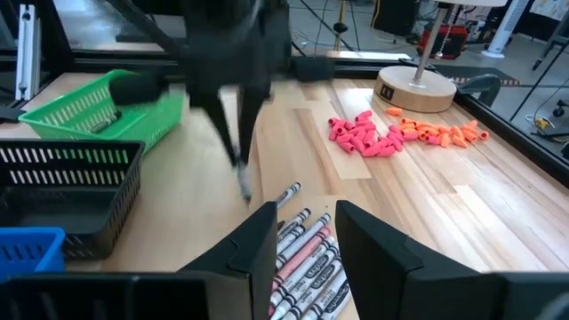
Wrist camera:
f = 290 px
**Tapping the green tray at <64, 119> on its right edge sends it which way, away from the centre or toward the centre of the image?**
Away from the centre.

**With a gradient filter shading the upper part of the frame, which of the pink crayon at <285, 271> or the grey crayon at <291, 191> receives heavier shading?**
The grey crayon.

